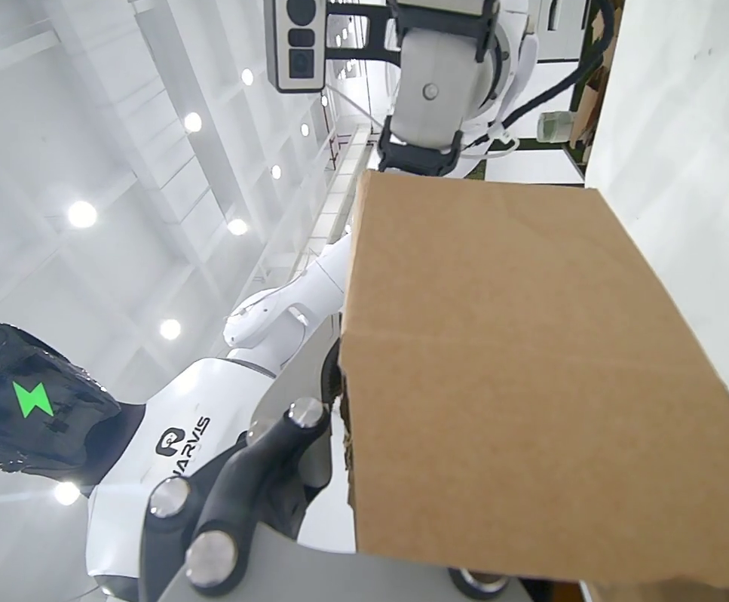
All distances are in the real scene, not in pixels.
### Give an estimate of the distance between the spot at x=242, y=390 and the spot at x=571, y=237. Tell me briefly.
About 42cm.

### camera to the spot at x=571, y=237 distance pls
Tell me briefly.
10cm from the camera.

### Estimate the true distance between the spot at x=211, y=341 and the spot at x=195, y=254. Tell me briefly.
Just about 119cm.

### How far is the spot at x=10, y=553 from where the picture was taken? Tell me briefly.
Somewhere near 278cm.

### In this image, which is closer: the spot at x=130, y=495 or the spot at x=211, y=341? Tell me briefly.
It looks like the spot at x=130, y=495 is nearer.

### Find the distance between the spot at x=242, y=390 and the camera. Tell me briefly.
Close to 44cm.

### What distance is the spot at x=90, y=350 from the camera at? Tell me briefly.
372cm.

